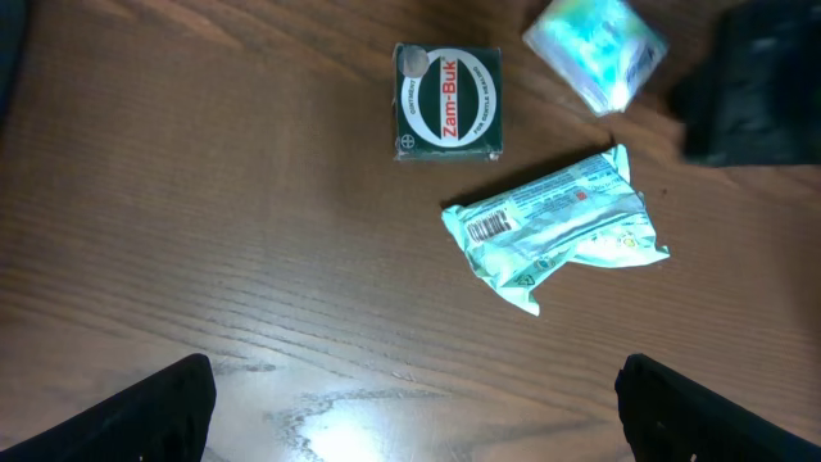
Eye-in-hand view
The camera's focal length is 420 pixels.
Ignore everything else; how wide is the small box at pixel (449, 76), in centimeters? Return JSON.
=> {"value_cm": 6}
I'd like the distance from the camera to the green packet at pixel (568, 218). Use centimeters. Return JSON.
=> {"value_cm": 24}
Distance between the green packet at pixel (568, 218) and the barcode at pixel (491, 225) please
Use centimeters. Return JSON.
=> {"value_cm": 4}
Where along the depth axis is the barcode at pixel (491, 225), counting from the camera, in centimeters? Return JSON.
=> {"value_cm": 24}
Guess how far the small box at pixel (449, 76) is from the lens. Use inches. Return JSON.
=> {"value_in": 9}
